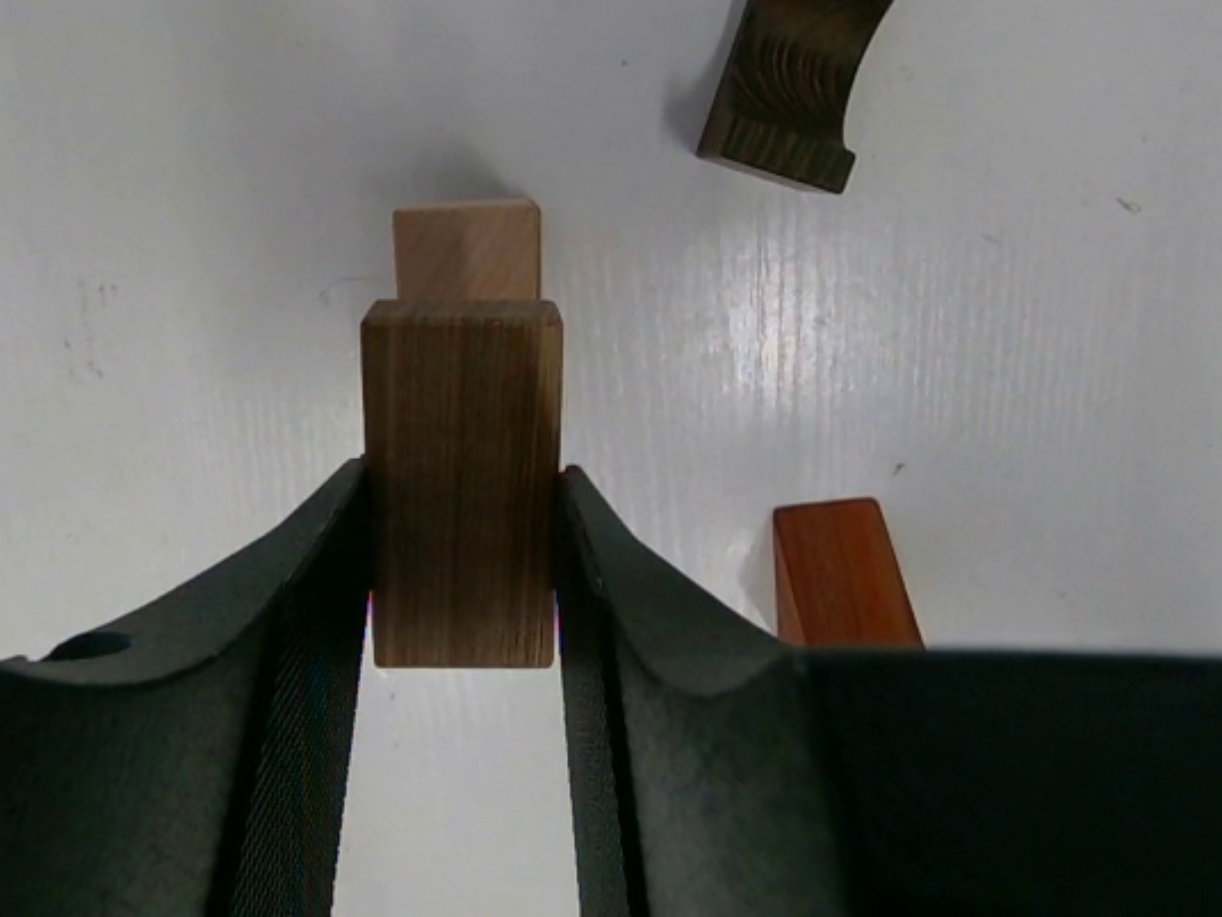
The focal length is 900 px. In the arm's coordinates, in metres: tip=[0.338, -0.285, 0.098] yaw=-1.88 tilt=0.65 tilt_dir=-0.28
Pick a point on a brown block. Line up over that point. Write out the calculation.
Brown block: at (463, 441)
Where the gripper would land: (465, 483)
Offset right in the picture: about 0.002 m
Offset up in the picture: about 0.011 m
Picture right, in the arm's axes = (cos(yaw), sin(yaw)) = (cos(-1.88), sin(-1.88)) = (-0.304, -0.953)
Picture up, in the arm's axes = (-sin(yaw), cos(yaw)) = (0.953, -0.304)
Move = offset right * picture right + offset up * picture up = 0.002 * (-0.304, -0.953) + 0.011 * (0.953, -0.304) = (0.010, -0.005) m
New position = tip + move = (0.338, -0.285) + (0.010, -0.005) = (0.348, -0.290) m
Distance to move = sqrt(0.010^2 + (-0.005)^2) = 0.011 m
Lined up before the move (within 0.02 m)? 0.011 < 0.02, so yes
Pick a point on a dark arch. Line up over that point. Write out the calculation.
Dark arch: at (817, 37)
Where the gripper would land: (465, 483)
Offset right in the picture: about 0.076 m
Offset up in the picture: about 0.082 m
Picture right, in the arm's axes = (cos(yaw), sin(yaw)) = (cos(-1.88), sin(-1.88)) = (-0.304, -0.953)
Picture up, in the arm's axes = (-sin(yaw), cos(yaw)) = (0.953, -0.304)
Move = offset right * picture right + offset up * picture up = 0.076 * (-0.304, -0.953) + 0.082 * (0.953, -0.304) = (0.055, -0.097) m
New position = tip + move = (0.338, -0.285) + (0.055, -0.097) = (0.393, -0.382) m
Distance to move = sqrt(0.055^2 + (-0.097)^2) = 0.112 m
Lined up before the move (within 0.02 m)? 0.112 >= 0.02, so no
